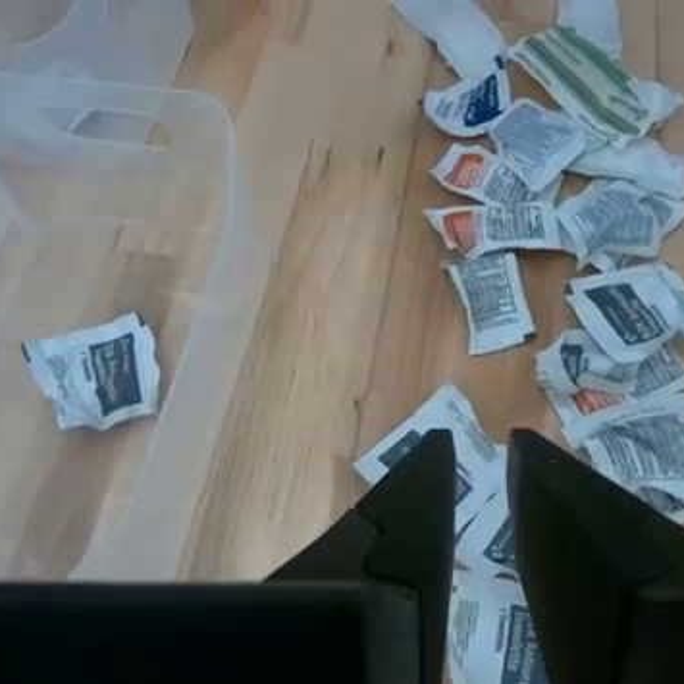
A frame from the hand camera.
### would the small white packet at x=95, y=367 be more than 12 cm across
no

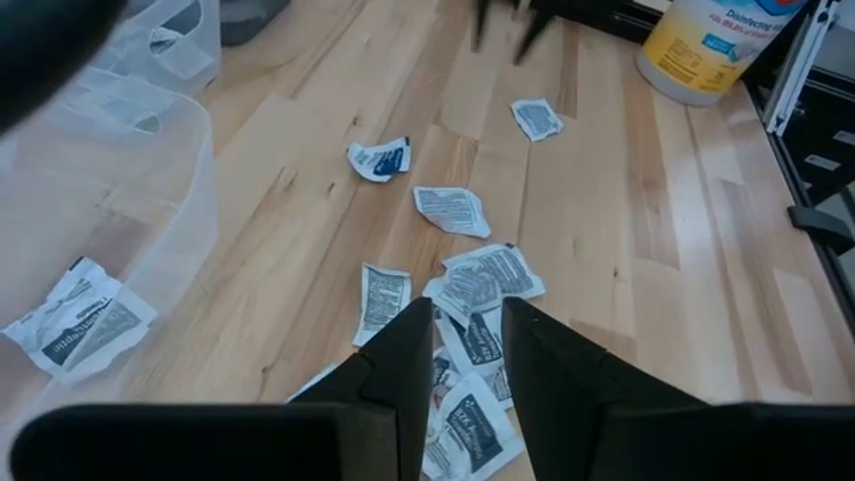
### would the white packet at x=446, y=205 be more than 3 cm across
yes

